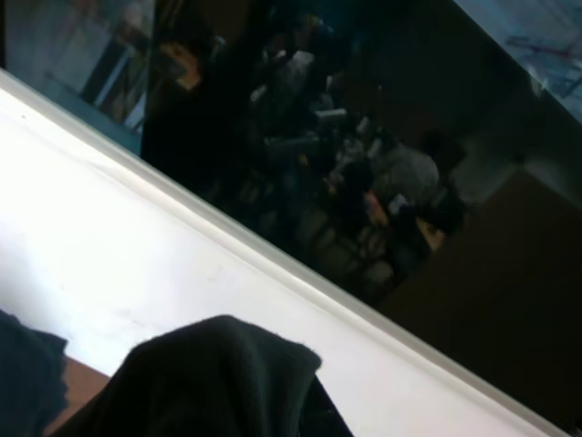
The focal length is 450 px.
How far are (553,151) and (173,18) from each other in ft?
1.925

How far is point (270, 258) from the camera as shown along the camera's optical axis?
70.3 centimetres

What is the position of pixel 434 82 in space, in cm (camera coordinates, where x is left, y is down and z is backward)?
(-20.0, -19.0, -63.3)

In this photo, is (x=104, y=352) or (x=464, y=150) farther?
(x=104, y=352)

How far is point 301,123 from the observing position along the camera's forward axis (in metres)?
0.648

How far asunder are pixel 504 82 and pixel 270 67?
329 millimetres

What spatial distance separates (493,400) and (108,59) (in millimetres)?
893

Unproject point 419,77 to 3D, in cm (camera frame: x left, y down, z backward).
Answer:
(-17.8, -19.6, -62.8)

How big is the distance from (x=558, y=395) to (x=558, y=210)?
1.473 ft

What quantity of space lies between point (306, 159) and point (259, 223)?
5.08 inches

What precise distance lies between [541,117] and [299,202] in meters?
0.375

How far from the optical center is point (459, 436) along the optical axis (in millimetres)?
907

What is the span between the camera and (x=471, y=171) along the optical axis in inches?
27.63

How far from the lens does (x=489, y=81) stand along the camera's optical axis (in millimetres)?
637

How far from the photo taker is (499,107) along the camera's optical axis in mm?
655

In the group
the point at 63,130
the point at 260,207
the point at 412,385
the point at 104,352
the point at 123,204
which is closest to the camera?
the point at 63,130

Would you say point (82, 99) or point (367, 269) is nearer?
point (82, 99)

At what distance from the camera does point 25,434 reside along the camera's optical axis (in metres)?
0.563

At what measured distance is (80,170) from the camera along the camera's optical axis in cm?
61.3

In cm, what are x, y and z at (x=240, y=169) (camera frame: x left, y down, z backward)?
(7.8, -7.4, -67.1)

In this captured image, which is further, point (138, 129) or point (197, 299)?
point (197, 299)

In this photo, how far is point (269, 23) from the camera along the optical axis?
1.916ft

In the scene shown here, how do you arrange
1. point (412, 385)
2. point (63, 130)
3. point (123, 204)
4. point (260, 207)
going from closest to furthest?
point (63, 130) < point (123, 204) < point (260, 207) < point (412, 385)
